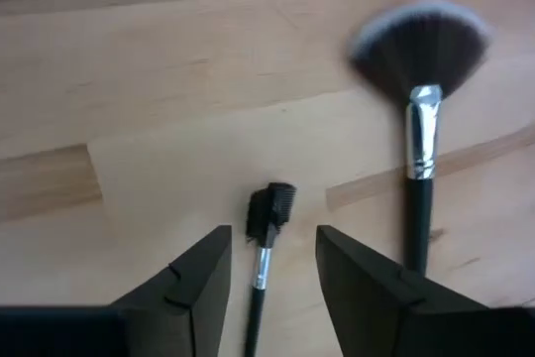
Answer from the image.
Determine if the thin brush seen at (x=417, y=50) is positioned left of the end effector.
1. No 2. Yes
1.
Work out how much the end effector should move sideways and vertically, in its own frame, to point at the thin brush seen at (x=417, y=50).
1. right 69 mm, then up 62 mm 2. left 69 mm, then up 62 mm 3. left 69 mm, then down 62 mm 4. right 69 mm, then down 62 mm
1.
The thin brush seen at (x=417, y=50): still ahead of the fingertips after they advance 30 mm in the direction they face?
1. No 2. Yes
2.
